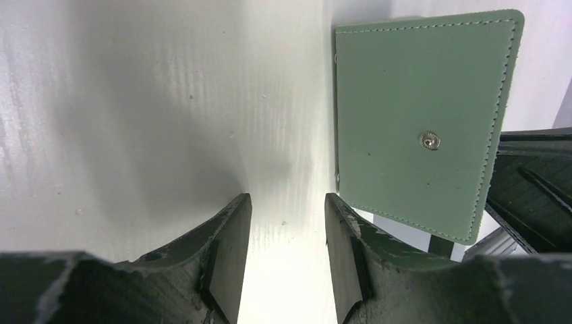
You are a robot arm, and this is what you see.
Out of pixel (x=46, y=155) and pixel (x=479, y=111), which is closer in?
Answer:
pixel (x=46, y=155)
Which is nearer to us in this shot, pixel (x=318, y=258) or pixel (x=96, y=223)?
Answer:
pixel (x=96, y=223)
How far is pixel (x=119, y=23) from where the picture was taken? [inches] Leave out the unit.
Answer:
3.8
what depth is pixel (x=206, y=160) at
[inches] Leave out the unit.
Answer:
5.2
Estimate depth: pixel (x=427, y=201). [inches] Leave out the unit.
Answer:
5.8
